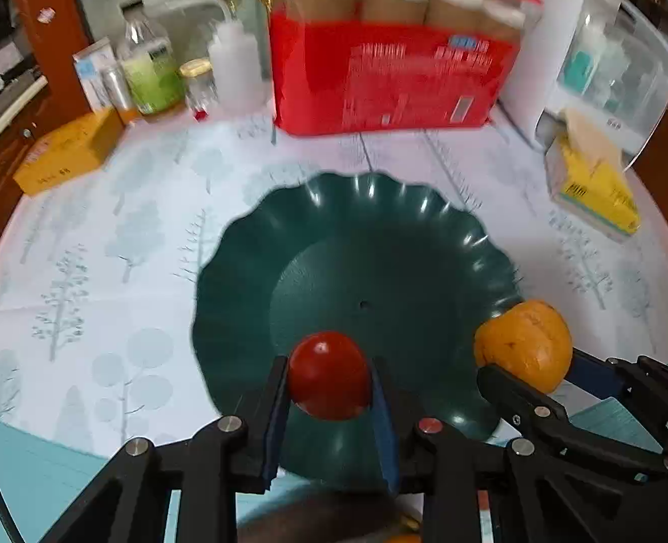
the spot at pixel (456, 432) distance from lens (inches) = 2.9
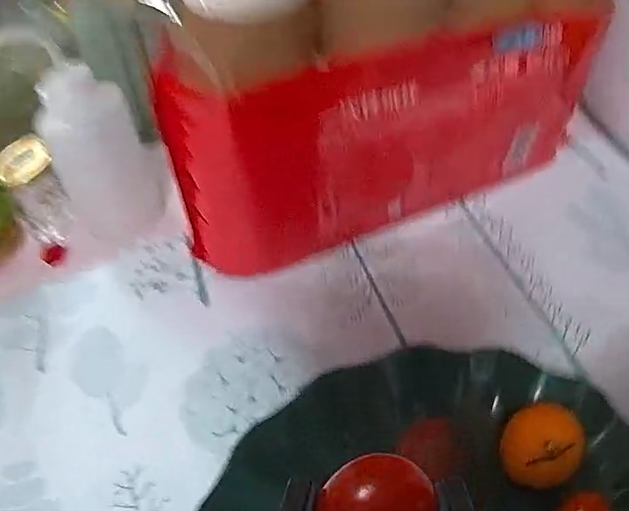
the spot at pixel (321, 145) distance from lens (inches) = 10.3
